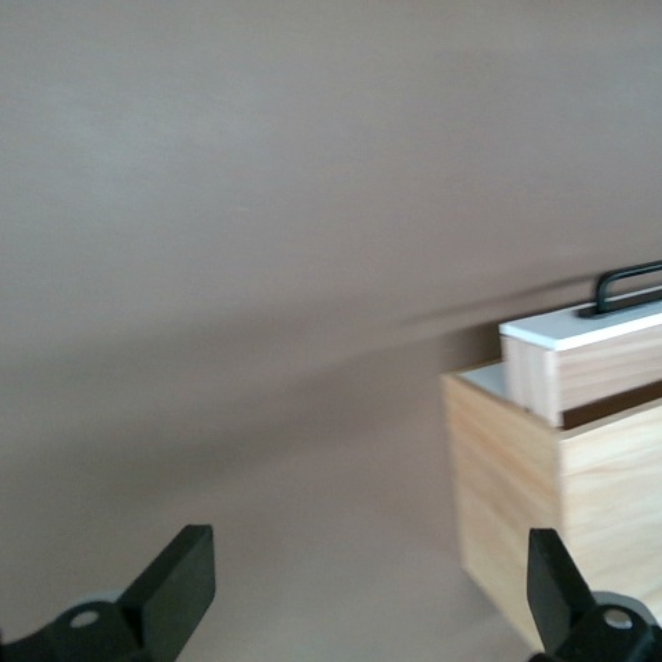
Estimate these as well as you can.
Operator: Tell me whether the handle is left or right of the end effector.
Robot: right
Operator: Along the direction of approach, how far does the handle lie ahead of the tips in metres?
Robot: 0.322
Operator: Vertically, in the tool's frame, how far is it from the tool tip's line to the handle in metres? Use signs: + is up.
Robot: +0.061
